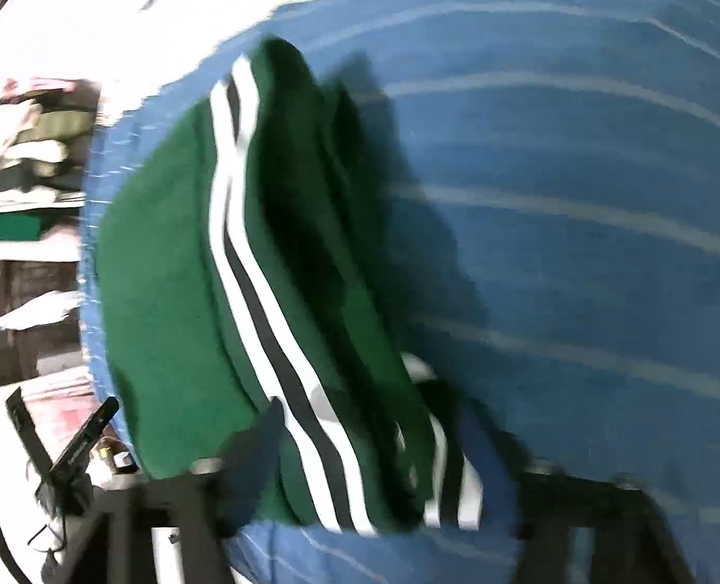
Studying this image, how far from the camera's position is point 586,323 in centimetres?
10.3

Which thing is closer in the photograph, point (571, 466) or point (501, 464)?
point (501, 464)

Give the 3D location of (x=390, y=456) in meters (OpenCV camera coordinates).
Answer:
(0.012, 0.070, 0.123)

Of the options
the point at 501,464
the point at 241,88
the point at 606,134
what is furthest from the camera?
the point at 241,88

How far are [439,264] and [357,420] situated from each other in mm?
76

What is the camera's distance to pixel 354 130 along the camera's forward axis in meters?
0.163

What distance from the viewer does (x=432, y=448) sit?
0.116 metres

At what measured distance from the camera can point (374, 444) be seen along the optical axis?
121 millimetres

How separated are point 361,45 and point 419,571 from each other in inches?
13.49

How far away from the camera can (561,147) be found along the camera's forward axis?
10.7 centimetres

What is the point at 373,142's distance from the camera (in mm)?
158

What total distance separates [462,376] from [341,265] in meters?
0.073

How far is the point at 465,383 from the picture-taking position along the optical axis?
13.4 cm

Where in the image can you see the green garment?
(165, 287)

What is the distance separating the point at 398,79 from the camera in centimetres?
14.8

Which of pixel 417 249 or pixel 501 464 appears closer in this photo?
pixel 501 464

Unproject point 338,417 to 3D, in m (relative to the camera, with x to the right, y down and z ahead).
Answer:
(-0.009, 0.049, 0.120)

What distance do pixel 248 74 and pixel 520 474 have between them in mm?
192
